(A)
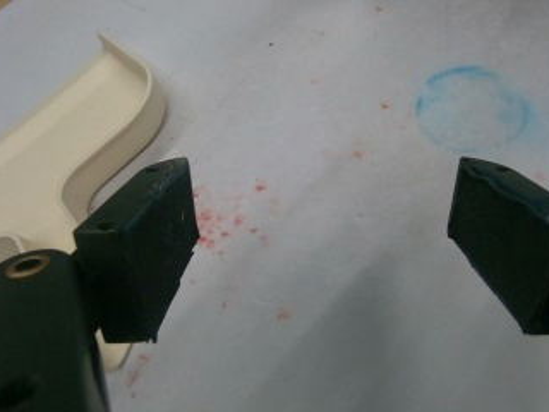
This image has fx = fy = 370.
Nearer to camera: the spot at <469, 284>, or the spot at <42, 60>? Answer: spot at <469, 284>
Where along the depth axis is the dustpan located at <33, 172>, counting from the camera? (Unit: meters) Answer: 0.219
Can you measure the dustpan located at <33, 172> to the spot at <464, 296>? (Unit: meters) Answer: 0.228
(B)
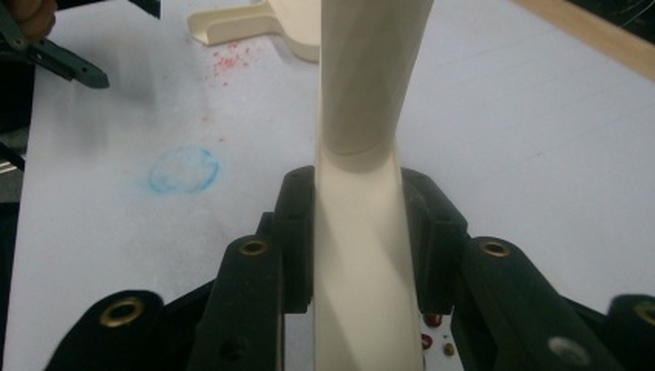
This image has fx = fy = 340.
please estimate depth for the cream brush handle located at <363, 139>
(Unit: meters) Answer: 0.098
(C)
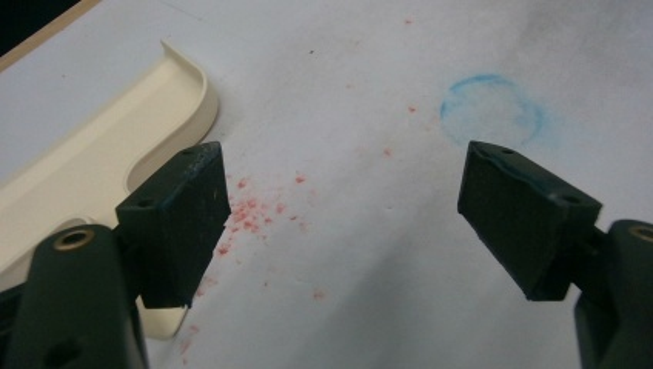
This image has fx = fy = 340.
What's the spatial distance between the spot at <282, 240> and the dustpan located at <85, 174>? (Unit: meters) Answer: 0.149
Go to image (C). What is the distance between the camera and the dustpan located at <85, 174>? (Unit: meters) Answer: 0.212
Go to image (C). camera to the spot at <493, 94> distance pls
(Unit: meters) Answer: 0.166
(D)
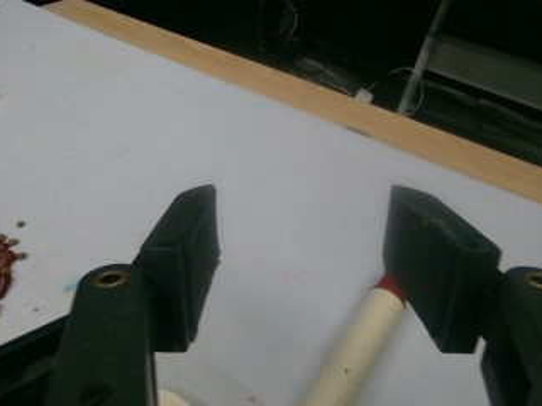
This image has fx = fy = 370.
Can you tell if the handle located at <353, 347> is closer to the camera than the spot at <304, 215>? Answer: yes
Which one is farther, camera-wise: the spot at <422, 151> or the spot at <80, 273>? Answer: spot at <422, 151>
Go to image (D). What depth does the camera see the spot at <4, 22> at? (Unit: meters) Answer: 0.478
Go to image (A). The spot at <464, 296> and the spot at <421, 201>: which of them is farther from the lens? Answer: spot at <421, 201>
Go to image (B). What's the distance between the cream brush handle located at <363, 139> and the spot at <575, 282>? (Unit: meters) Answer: 0.168
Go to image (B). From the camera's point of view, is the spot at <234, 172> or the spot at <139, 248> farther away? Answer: spot at <234, 172>
